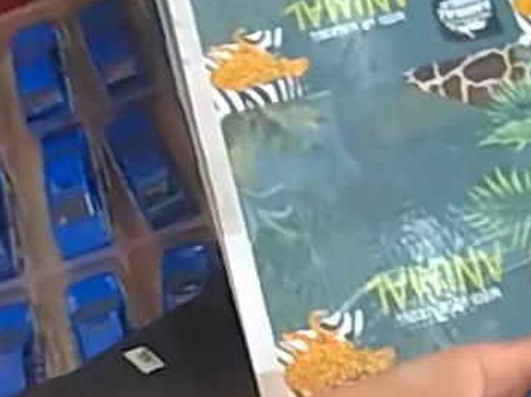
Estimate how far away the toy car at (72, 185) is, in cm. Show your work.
Opposite edges: (56, 132), (87, 253)
Actual span ≈ 11.6 cm
Apparent span = √((87 − 56)² + (253 − 132)²) = 125 px
Focal length ≈ 980 px
Depth = focal length × actual span / apparent span = 980 × 11.6 / 125 = 90.9 cm
